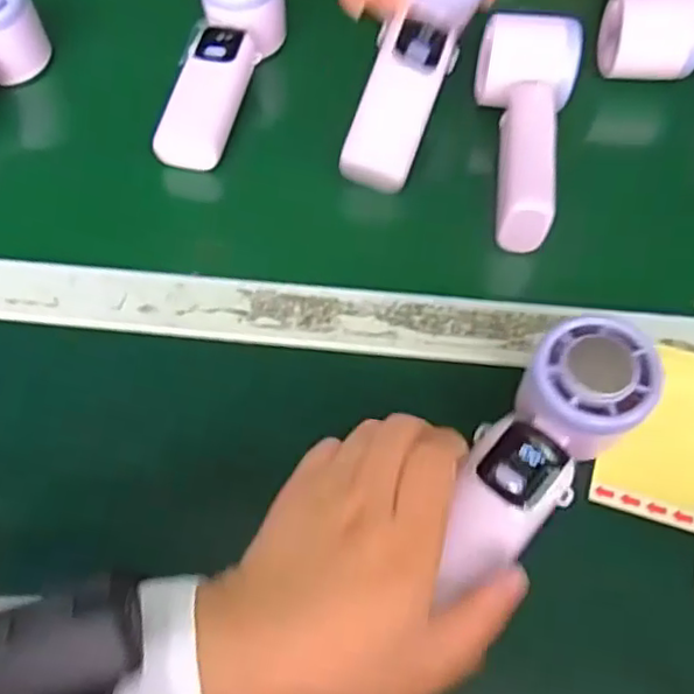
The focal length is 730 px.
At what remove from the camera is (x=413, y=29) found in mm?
459

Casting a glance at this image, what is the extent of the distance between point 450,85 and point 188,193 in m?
0.198

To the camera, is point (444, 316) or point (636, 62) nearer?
point (444, 316)

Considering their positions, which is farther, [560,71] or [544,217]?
[560,71]

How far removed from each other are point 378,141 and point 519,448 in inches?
8.69

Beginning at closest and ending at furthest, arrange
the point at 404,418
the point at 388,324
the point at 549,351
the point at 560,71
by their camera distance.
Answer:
the point at 404,418
the point at 549,351
the point at 388,324
the point at 560,71

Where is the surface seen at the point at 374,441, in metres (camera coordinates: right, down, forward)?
(0.011, 0.039, 0.300)

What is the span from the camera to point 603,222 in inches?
22.89

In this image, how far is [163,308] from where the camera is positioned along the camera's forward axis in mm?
410

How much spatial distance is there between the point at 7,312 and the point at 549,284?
418 mm

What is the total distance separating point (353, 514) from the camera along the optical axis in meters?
0.279

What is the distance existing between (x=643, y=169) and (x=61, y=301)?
0.421 m

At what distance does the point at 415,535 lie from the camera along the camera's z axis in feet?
0.884

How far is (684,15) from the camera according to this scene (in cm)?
48.7

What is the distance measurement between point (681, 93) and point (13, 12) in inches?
18.17

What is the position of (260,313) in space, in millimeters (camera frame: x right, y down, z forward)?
(-49, -19, 410)

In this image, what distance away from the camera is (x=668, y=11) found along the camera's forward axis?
489 millimetres

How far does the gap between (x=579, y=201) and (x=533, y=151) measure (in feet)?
0.575

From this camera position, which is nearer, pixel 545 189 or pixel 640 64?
pixel 545 189

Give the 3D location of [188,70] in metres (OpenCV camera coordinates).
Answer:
(-0.106, -0.183, 0.485)

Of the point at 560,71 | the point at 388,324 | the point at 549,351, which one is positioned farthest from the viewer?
the point at 560,71

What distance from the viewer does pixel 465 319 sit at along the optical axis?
40.9 centimetres

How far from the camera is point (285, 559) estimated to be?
0.910 ft
